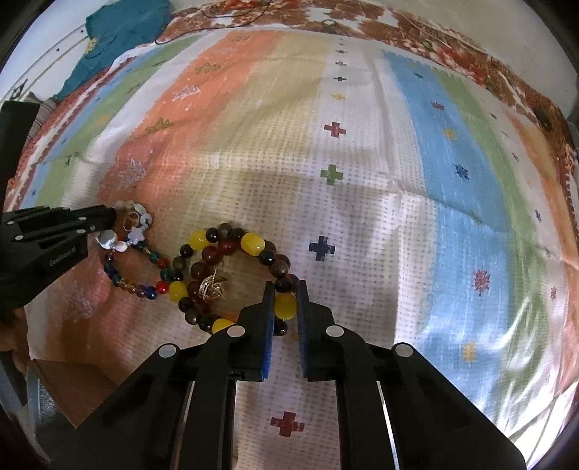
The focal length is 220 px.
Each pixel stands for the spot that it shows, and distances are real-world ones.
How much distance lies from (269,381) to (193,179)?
0.16m

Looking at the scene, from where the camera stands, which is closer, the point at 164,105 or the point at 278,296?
the point at 278,296

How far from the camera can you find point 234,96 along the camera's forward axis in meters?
0.21

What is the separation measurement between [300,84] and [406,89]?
15.2 centimetres

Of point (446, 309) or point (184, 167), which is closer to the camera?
point (446, 309)

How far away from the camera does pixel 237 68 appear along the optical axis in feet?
0.78

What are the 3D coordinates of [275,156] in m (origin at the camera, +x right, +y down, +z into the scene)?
(-0.011, -0.063, 0.167)

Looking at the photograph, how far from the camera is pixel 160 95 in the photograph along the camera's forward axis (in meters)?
0.22

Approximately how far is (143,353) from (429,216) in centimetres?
23.0

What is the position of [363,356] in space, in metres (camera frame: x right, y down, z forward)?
(0.024, 0.038, 0.061)

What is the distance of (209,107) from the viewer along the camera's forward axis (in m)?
0.20

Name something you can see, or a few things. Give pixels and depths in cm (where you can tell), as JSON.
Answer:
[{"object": "gold brooch", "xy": [212, 287], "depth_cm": 13.0}, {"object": "dark bracelet", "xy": [231, 274]}]

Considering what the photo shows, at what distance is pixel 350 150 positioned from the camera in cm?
17.0

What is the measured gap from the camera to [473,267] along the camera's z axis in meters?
0.13

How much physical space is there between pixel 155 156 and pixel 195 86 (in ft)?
0.41

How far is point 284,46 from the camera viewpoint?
0.27 meters

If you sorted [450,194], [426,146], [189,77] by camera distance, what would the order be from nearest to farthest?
[450,194] < [426,146] < [189,77]

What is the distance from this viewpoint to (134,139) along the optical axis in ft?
0.62
